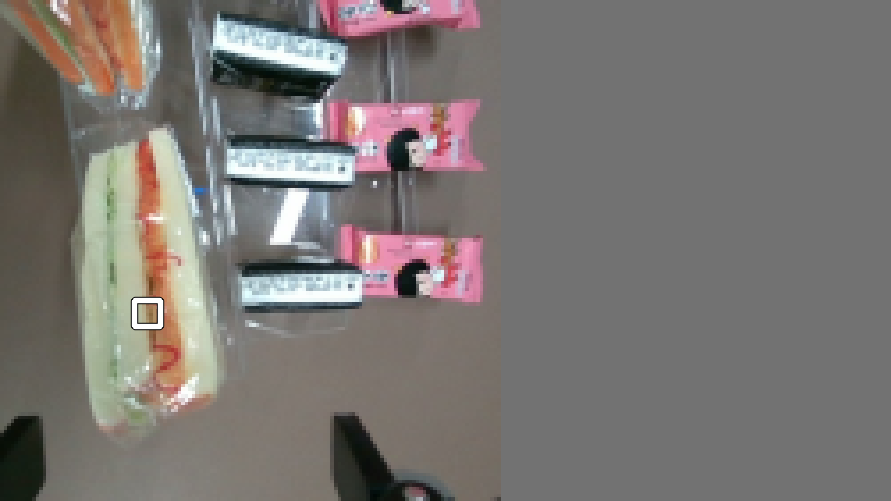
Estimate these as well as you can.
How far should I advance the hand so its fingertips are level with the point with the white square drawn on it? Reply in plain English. Close to 42 millimeters.
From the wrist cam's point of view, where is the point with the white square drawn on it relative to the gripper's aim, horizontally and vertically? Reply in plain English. Jog 20 millimeters left and 23 millimeters up.
